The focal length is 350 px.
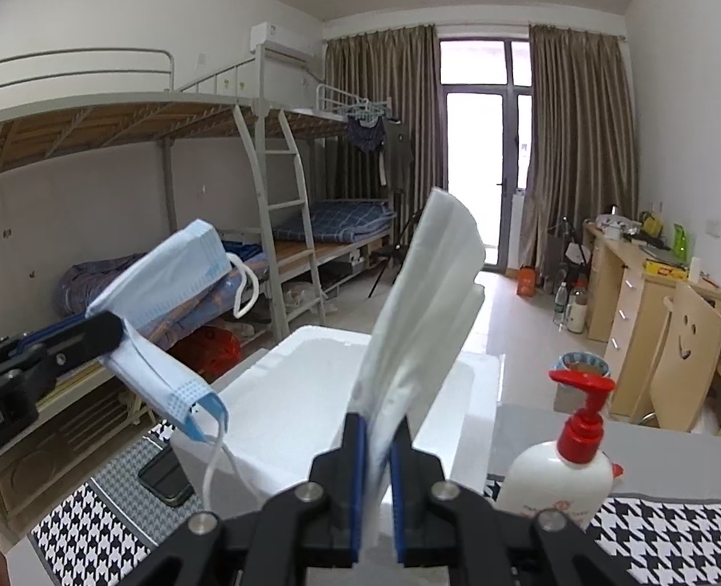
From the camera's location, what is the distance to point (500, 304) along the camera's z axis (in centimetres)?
274.1

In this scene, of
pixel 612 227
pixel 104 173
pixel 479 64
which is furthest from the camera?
pixel 479 64

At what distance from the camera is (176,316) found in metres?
1.258

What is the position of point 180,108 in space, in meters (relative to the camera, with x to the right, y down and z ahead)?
(-0.903, -0.953, 1.416)

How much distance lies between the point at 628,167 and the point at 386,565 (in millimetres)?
3721

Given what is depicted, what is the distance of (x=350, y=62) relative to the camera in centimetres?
344.1

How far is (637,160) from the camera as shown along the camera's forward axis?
2.398 meters

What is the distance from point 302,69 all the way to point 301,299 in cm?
279.5

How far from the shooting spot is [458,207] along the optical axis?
0.114 meters

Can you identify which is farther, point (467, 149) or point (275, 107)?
point (467, 149)

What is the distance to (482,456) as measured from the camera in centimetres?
16.3

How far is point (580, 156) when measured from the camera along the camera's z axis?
2684 mm

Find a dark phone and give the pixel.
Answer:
[164, 475]

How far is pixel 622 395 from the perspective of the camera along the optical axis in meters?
1.290

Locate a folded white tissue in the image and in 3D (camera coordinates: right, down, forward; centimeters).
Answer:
(420, 310), at (2.1, 0.6, 11.9)

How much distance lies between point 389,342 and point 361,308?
2603 millimetres

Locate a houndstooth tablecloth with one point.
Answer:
[704,532]

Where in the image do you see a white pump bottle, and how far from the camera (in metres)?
[562, 475], 0.167 metres

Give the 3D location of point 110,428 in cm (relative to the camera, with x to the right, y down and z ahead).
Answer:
(-120.7, 59.6, 125.4)

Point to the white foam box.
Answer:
(312, 401)

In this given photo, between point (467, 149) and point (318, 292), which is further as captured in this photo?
point (467, 149)

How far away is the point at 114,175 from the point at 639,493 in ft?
9.015
